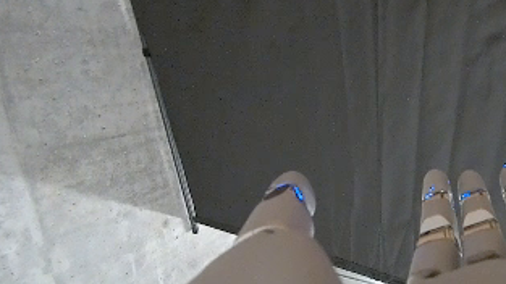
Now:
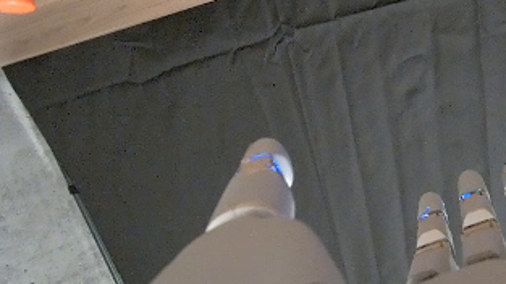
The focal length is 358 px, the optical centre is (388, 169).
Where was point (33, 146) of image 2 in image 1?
[117, 0]
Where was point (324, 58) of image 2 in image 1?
out of view
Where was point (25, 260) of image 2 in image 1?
[100, 106]
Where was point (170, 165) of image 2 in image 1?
[239, 52]
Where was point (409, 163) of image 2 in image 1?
[472, 111]
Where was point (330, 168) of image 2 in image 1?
[391, 95]
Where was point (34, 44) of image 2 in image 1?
out of view
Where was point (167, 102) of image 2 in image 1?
out of view
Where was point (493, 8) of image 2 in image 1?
out of view
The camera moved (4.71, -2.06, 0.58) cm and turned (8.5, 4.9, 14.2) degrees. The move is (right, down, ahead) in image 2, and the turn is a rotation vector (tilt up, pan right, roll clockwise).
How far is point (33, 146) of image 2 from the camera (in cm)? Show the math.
In image 1: (117, 0)
Lens distortion: small, but non-square pixels can throw off triangulation
Depth by eye: about 95.4 cm
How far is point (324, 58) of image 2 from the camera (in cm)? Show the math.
In image 1: out of view, so can't triangulate
Depth by eye: about 75.5 cm
